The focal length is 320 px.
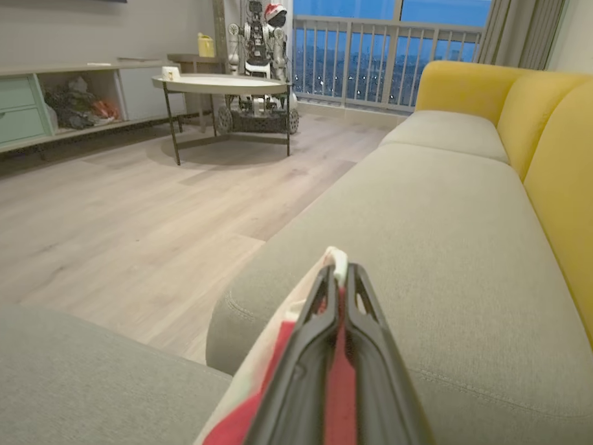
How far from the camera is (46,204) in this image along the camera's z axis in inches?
58.50

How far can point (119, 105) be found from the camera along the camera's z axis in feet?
6.796

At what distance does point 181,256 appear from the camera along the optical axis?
3.706ft

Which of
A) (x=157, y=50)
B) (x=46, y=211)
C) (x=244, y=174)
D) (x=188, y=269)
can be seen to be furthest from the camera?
(x=157, y=50)

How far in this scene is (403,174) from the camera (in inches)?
34.76

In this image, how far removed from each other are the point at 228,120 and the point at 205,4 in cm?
108.5

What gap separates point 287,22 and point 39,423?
3.381 metres

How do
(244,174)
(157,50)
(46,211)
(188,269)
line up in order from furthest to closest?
(157,50) > (244,174) > (46,211) > (188,269)

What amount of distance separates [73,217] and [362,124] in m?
2.345

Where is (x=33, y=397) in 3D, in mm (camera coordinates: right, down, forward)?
(-240, 161, 315)

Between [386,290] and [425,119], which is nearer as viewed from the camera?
[386,290]

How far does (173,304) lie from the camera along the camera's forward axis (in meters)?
0.929

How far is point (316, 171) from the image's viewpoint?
72.09 inches

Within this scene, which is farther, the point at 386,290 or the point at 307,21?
the point at 307,21

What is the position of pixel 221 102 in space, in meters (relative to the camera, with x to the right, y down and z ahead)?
(-0.551, -0.891, 2.455)

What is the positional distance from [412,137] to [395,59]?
1.866m

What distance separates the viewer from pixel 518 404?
332 millimetres

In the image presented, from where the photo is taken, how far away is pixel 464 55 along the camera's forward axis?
8.226 feet

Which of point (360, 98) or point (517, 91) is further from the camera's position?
point (360, 98)

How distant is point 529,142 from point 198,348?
4.036ft

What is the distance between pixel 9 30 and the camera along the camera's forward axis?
172.6 cm

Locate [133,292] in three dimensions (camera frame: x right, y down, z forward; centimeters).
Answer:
(-46.4, 20.0, 98.0)

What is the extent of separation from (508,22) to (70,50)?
290.5 centimetres
